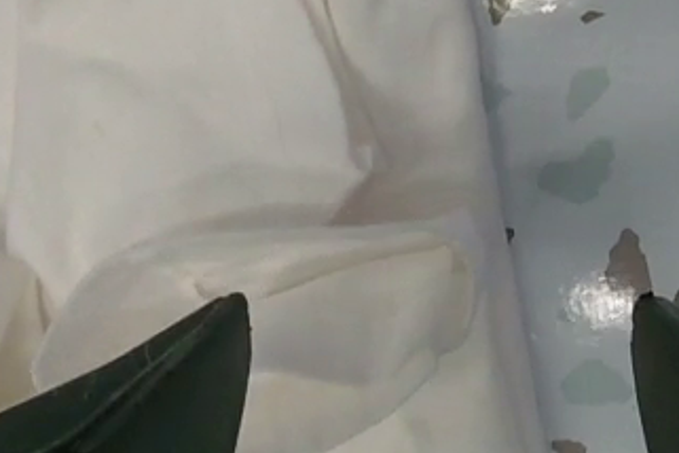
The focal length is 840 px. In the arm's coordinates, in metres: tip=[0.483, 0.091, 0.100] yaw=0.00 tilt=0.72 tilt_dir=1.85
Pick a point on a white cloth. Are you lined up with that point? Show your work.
White cloth: pixel (117, 56)
Going straight down, the gripper lands at: (513, 224)
Error right in the picture: about -0.117 m
Error up in the picture: about 0.045 m
Picture right, in the arm's axes = (cos(yaw), sin(yaw)) = (cos(0.00), sin(0.00)) = (1.000, 0.000)
Picture up, in the arm's axes = (-sin(yaw), cos(yaw)) = (0.000, 1.000)
Move = error right * picture right + error up * picture up = -0.117 * (1.000, 0.000) + 0.045 * (0.000, 1.000) = (-0.117, 0.045) m
Goal = tip + move = (0.483, 0.091) + (-0.117, 0.045) = (0.366, 0.136) m
Length of the move = sqrt((-0.117)^2 + 0.045^2) = 0.125 m
Lined up (within 0.02 m)? 0.125 >= 0.02, so no
